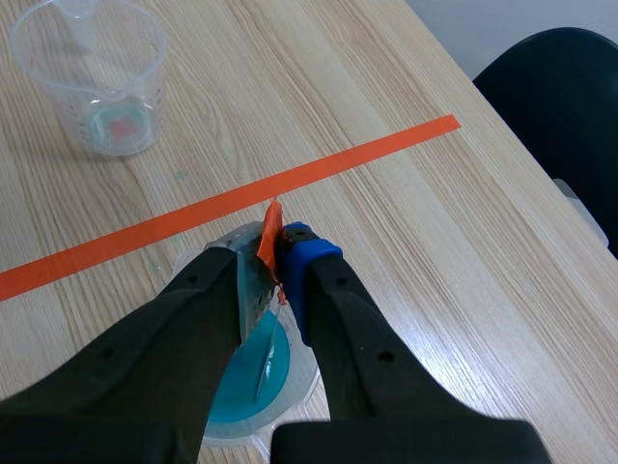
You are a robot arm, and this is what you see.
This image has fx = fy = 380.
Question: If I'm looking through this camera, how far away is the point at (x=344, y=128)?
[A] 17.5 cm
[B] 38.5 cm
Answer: B

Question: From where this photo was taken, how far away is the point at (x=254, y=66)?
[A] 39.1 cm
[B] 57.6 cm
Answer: A

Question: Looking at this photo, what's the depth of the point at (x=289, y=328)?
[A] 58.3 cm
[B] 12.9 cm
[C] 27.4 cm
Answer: C

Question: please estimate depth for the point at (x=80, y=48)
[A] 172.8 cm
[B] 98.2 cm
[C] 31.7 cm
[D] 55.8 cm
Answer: C

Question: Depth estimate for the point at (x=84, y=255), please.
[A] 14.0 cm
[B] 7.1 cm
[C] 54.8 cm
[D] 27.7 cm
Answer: D

